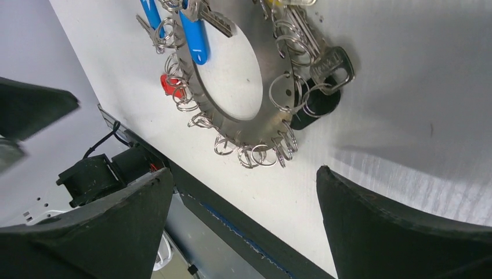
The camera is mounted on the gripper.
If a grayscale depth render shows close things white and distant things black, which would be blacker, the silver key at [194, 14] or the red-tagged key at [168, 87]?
the red-tagged key
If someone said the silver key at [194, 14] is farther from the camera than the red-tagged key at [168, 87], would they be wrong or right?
wrong
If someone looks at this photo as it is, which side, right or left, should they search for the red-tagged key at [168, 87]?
left
